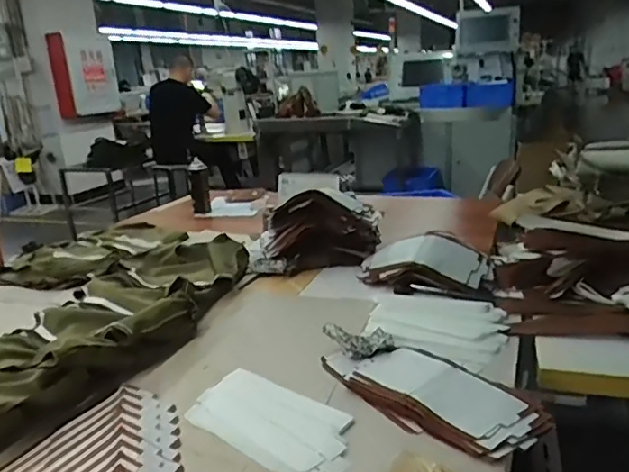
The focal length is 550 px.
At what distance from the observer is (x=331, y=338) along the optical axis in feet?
3.194

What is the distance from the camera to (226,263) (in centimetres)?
128.3

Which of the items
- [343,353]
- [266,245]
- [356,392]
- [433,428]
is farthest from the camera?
[266,245]

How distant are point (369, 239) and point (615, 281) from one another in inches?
21.91

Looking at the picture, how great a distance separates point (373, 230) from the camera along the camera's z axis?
1.403m

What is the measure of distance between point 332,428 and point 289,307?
0.457 meters

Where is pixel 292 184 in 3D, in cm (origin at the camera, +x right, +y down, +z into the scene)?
(-6.3, -14.8, 156.8)

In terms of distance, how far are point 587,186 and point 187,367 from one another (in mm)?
1199

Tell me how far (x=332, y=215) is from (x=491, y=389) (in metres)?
0.646

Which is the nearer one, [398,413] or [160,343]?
[398,413]

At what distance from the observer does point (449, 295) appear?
1.132 metres

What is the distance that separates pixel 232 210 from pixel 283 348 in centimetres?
116.0

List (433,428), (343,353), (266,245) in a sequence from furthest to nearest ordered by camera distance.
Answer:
(266,245)
(343,353)
(433,428)

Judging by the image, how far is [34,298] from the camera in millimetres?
1249

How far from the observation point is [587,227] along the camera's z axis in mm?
1183

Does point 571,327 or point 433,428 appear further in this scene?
point 571,327

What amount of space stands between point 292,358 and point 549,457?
96.6 centimetres

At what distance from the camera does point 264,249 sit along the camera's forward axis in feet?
4.670

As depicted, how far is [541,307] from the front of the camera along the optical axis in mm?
1021

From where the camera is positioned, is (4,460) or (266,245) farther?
(266,245)

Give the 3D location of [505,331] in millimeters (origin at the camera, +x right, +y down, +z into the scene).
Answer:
(331, 167, 956)

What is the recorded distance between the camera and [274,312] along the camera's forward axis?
3.789 feet

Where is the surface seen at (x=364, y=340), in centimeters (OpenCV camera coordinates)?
(8.3, 17.4, 91.5)
